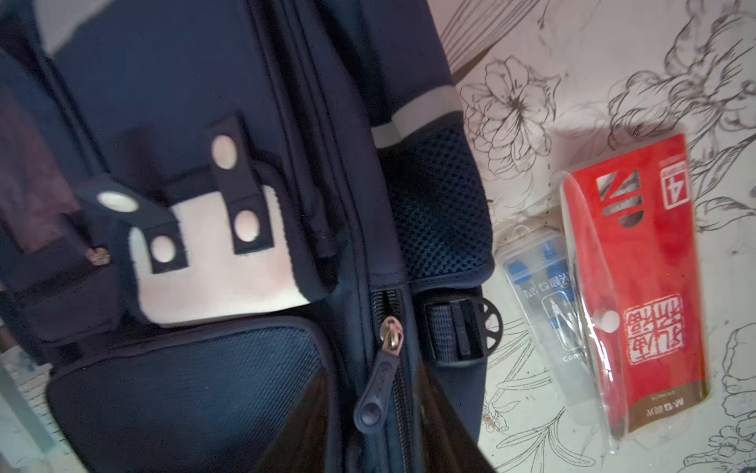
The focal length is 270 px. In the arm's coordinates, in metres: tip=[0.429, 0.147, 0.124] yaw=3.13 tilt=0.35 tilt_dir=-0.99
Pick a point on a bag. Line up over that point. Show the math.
Bag: at (248, 263)
Spot straight below the gripper: (380, 338)
Gap right in the image: about -0.067 m
Gap up in the image: about 0.028 m
Image right, in the arm's axes = (cos(yaw), sin(yaw)) = (cos(3.13), sin(3.13)) = (-1.000, 0.012)
Image up, in the arm's axes = (-sin(yaw), cos(yaw)) = (-0.012, -1.000)
Move = gap right * image right + gap up * image up = -0.067 * (-1.000, 0.012) + 0.028 * (-0.012, -1.000) = (0.067, -0.029) m
New position = tip + move = (0.429, 0.147) + (0.067, -0.029) = (0.496, 0.118) m
Length of the move = sqrt(0.067^2 + (-0.029)^2) = 0.073 m
Already lined up (within 0.02 m)? 0.073 >= 0.02, so no
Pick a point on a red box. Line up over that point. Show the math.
Red box: at (628, 205)
Spot straight below the gripper: (380, 338)
Gap right in the image: about 0.131 m
Gap up in the image: about 0.053 m
Image right, in the arm's axes = (cos(yaw), sin(yaw)) = (cos(3.13), sin(3.13)) = (-1.000, 0.012)
Image up, in the arm's axes = (-sin(yaw), cos(yaw)) = (-0.012, -1.000)
Move = gap right * image right + gap up * image up = 0.131 * (-1.000, 0.012) + 0.053 * (-0.012, -1.000) = (-0.132, -0.051) m
New position = tip + move = (0.429, 0.147) + (-0.132, -0.051) = (0.297, 0.096) m
Length of the move = sqrt((-0.132)^2 + (-0.051)^2) = 0.142 m
Already lined up (within 0.02 m)? 0.142 >= 0.02, so no
